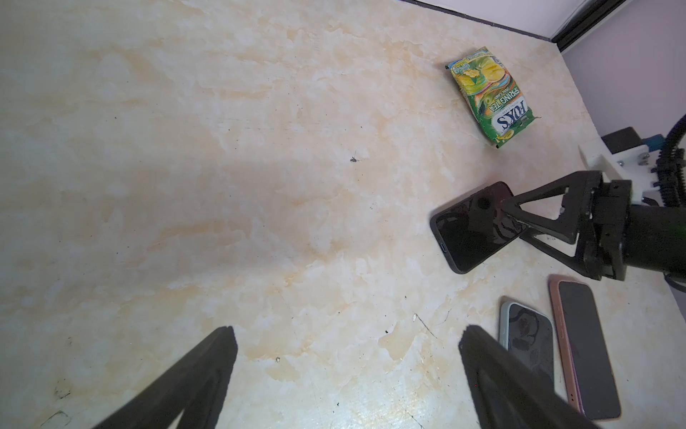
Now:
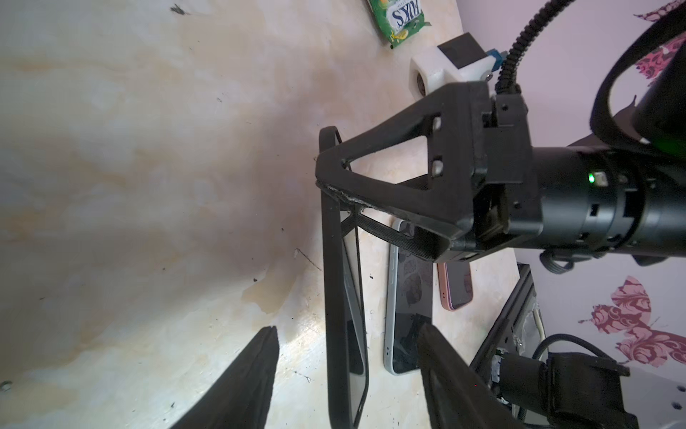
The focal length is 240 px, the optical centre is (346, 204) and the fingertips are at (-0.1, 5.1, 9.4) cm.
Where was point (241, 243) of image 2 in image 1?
[379, 303]
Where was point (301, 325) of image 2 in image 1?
[417, 377]
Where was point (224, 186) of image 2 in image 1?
[371, 263]
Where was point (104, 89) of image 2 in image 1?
[321, 209]
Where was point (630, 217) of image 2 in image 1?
out of view
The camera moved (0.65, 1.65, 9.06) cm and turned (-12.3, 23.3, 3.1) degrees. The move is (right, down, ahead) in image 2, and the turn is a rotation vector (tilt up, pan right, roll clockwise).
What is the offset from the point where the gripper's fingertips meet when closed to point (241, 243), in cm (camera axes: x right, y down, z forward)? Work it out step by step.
Match in image 1: (379, 303)
Lens distortion: small
With the camera's turn undone = (379, 303) rotated by (12.3, -23.3, -3.1) degrees = (284, 249)
Shift in x = 284 - 241 = 43 px
Pixels from centre = 284 - 346 = -62 px
Depth = (focal length * move right - pixels from centre * move ahead) / shift = (240 * 0.65 - (-62) * 9.06) / 43 = (156 - (-561.72)) / 43 = 717.72 / 43 = 16.7 cm
Right of the camera ≈ -7.3 cm
Down from the camera ≈ 2.5 cm
Offset = (right, down, depth) - fingertips = (-7.3, 2.5, 16.7) - (-0.1, 5.1, 9.4) = (-7.2, -2.6, 7.3) cm
Between the fingers? no
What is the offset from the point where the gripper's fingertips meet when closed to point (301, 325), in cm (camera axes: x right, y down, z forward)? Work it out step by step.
Match in image 1: (417, 377)
Lens distortion: small, but non-square pixels can throw off triangulation
Estimated depth ≈ 18.9 cm
Right of the camera ≈ -3.6 cm
Down from the camera ≈ 8.9 cm
Offset = (right, down, depth) - fingertips = (-3.6, 8.9, 18.9) - (-0.1, 5.1, 9.4) = (-3.5, 3.8, 9.5) cm
Between the fingers? no
